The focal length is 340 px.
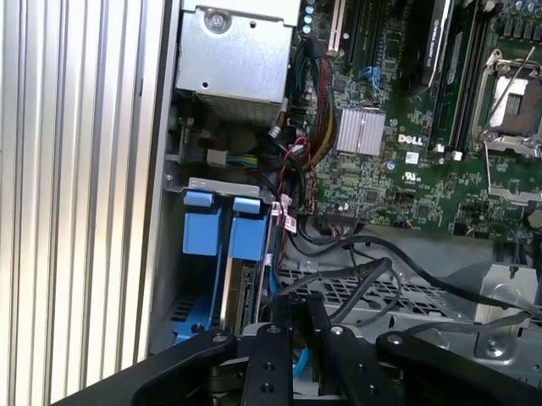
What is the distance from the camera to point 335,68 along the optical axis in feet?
1.078

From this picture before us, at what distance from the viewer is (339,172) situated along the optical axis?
34.3 centimetres

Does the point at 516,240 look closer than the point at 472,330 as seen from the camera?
No

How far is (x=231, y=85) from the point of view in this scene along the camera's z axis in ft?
0.628

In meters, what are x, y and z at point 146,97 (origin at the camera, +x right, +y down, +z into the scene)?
(-0.132, -0.117, 0.356)

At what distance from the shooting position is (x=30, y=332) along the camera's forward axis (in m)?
0.370

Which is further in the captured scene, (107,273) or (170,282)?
(107,273)

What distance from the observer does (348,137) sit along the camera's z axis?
335 millimetres

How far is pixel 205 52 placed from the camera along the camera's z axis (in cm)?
18.9

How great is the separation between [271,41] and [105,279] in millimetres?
311

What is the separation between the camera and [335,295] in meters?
0.309

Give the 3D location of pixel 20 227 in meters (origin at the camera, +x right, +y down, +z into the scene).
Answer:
(-0.269, 0.022, 0.357)

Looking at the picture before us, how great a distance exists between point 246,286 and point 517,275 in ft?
0.763

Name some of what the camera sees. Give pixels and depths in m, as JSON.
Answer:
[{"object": "disk", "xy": [248, 237], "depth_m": 0.212}]

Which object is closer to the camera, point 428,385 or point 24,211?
point 428,385

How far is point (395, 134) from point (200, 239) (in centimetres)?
23.5

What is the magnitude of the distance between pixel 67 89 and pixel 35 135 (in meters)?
0.059

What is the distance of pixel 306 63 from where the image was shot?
0.300m
